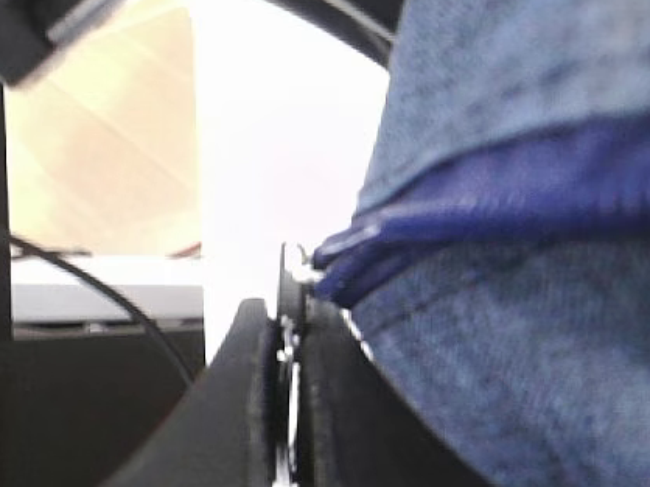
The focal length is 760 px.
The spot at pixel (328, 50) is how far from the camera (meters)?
0.32 m
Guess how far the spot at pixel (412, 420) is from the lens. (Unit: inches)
3 in
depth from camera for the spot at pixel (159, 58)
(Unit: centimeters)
134 cm
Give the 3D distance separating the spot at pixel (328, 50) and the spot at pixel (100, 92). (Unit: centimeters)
115 cm
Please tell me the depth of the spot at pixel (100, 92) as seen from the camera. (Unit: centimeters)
138 cm
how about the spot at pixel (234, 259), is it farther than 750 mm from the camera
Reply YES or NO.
NO
